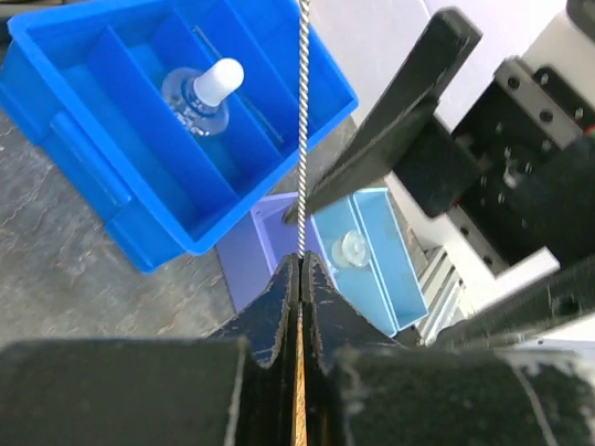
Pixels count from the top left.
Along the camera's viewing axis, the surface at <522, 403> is 3 cm out.
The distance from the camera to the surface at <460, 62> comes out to 18 cm.
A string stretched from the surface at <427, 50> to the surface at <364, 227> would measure 35 cm.
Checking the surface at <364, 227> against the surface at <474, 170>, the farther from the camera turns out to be the surface at <364, 227>.
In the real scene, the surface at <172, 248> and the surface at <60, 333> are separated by 10 cm, point to point.
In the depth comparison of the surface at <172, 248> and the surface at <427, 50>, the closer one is the surface at <427, 50>.
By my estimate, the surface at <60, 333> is 31 cm from the camera.
